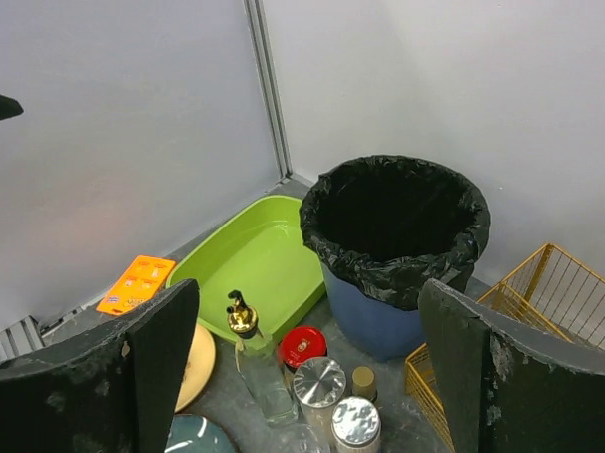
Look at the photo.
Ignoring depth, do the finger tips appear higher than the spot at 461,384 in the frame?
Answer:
yes
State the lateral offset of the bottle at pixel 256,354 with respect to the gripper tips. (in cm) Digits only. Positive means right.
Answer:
-6.7
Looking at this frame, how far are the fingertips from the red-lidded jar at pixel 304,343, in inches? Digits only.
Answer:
17.1
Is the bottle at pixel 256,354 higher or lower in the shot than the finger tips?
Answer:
lower
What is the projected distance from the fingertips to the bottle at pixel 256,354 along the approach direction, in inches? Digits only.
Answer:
4.6
